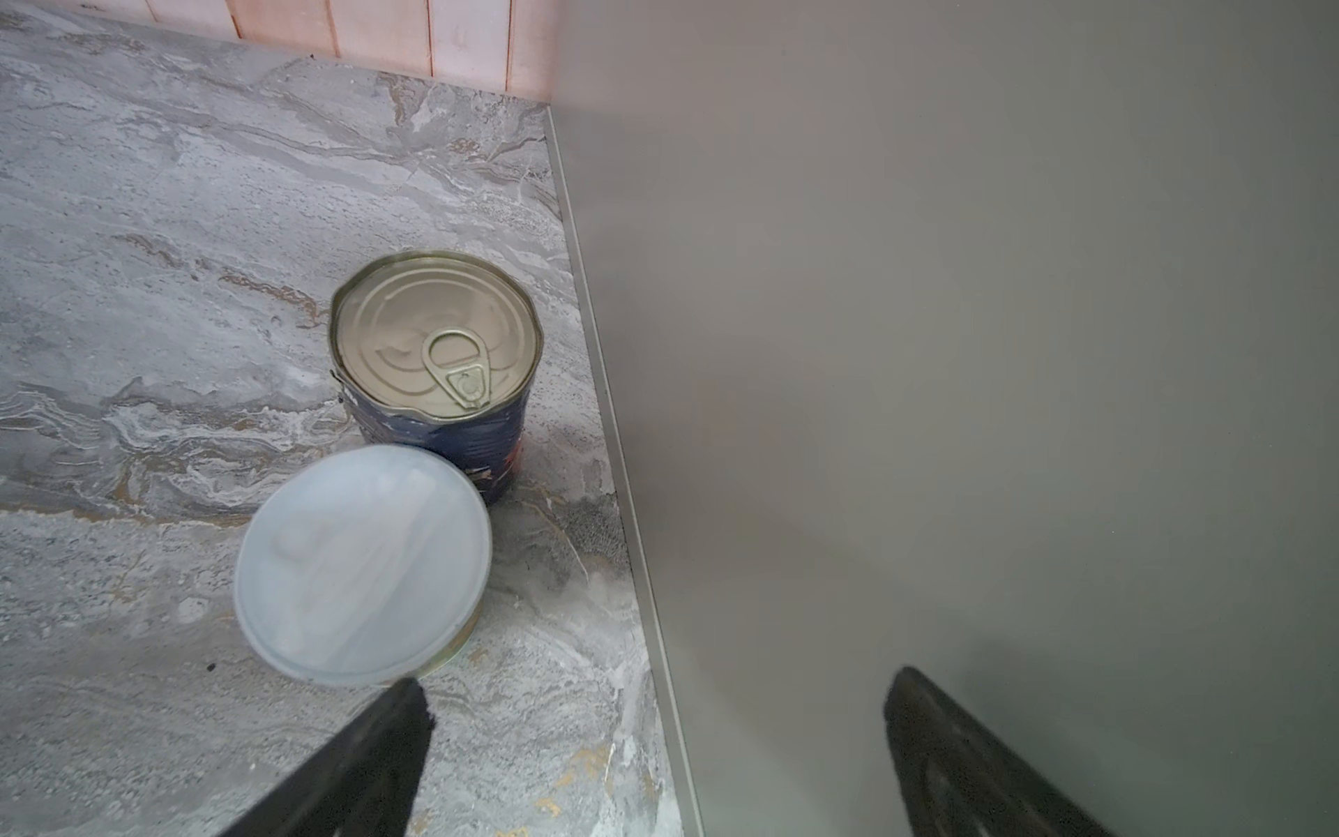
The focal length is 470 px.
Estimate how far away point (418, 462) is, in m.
0.174
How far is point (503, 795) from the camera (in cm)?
21.1
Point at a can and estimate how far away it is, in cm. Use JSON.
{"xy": [434, 323], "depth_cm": 17.9}
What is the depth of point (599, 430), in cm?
30.3
